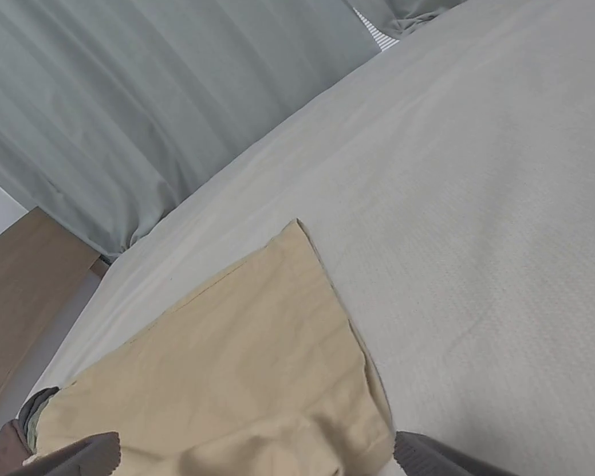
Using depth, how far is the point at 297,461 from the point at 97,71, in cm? 127.9 centimetres.
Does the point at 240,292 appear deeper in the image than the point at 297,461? Yes.
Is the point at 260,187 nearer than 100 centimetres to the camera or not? Yes.
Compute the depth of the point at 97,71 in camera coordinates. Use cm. 88.2 centimetres.
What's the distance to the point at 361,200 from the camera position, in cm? 26.5 centimetres.
